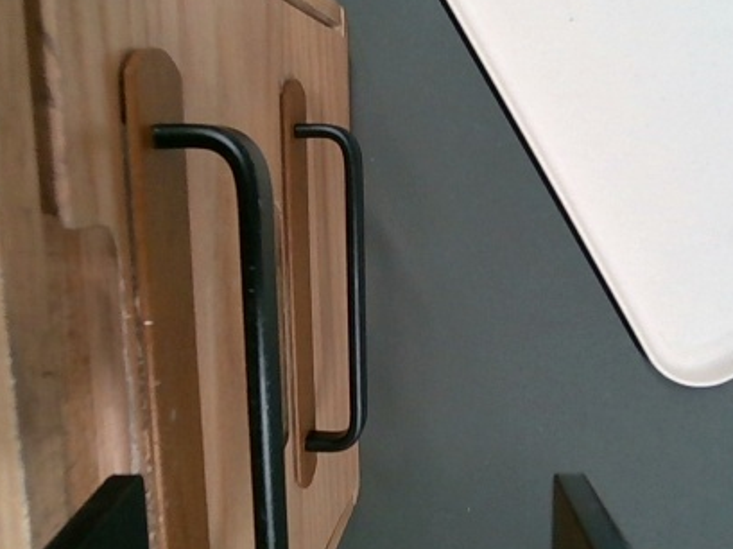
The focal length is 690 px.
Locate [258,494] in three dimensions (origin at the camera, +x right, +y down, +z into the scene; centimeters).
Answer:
(-3.2, 6.5, 20.6)

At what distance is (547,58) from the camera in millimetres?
423

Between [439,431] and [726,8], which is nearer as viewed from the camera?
[726,8]

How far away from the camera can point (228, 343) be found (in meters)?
0.25

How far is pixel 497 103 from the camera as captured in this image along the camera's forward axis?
1.431 feet

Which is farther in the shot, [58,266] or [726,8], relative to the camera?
[726,8]

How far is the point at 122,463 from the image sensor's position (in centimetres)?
19.4

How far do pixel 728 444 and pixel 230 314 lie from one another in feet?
1.18

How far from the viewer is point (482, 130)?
0.44m

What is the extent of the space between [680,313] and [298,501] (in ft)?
0.86

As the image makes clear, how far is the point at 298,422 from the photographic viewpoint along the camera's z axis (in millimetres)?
350

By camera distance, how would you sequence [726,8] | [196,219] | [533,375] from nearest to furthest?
[196,219] → [726,8] → [533,375]

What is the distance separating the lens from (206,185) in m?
0.23

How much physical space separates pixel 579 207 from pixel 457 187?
0.08 meters

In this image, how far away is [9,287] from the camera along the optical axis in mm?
149

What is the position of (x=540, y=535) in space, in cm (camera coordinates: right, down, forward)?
(12.2, 18.3, 48.7)

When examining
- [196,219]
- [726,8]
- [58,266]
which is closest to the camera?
[58,266]

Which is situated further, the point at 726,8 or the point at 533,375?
the point at 533,375

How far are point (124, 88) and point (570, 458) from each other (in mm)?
393

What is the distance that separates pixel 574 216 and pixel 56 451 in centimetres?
34.7

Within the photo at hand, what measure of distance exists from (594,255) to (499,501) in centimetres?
18.7

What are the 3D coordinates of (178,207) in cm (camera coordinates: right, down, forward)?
(-5.7, -2.0, 21.0)

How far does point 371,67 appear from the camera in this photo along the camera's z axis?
0.45 m
